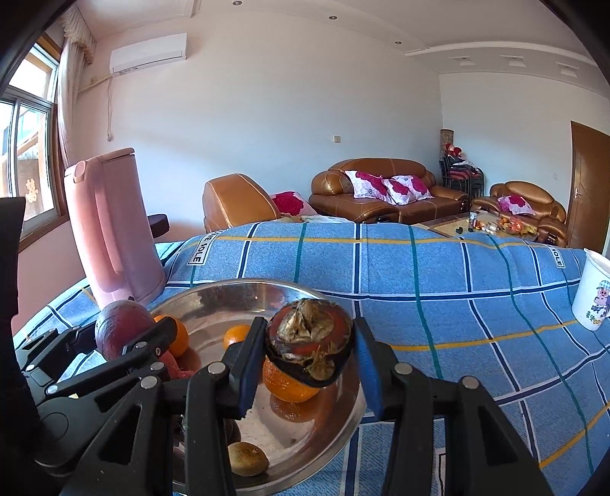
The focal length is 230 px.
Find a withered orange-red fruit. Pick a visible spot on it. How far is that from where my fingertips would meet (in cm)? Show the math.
Where the fingertips would meet: at (309, 327), depth ≈ 12.9 cm
Withered orange-red fruit: at (309, 345), depth ≈ 9.7 cm
Forward = object depth - fingertip depth = 9.7 - 12.9 = -3.2 cm
Right of the fingertips ≈ 0.0 cm
Down from the fingertips ≈ -0.1 cm
Straight-line distance = sqrt(forward^2 + right^2 + down^2) = sqrt((-3.2)^2 + 0.0^2 + (-0.1)^2) = 3.2 cm
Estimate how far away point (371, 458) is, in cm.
11.3
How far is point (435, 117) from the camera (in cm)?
320.8
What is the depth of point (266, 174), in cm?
235.9
